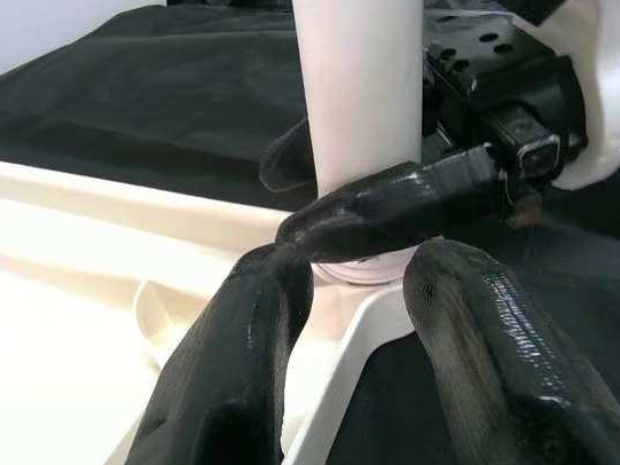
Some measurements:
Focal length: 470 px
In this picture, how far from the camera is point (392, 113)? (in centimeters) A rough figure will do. 13 centimeters
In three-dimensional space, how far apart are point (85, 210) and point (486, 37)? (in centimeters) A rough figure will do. 20 centimeters
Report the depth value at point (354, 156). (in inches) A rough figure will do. 5 inches
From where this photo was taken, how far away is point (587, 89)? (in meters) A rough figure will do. 0.13 meters
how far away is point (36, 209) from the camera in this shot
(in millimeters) 249 millimeters
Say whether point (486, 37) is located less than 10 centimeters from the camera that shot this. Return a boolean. False
